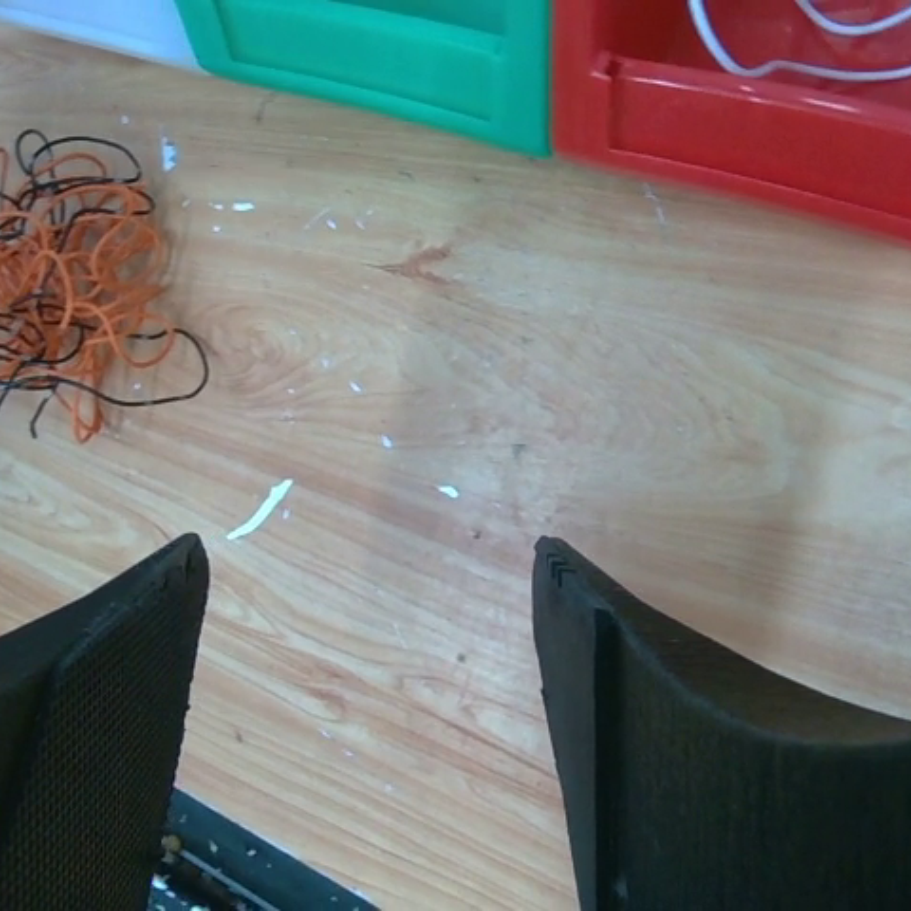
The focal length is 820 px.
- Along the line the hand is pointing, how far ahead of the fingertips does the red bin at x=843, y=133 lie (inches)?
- About 2.9 inches.
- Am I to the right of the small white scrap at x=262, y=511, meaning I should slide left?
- Yes.
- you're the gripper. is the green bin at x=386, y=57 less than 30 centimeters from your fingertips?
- Yes.
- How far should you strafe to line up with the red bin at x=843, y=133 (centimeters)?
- 9.4 centimeters to the right.
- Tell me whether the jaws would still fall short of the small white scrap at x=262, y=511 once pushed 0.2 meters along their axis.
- No.
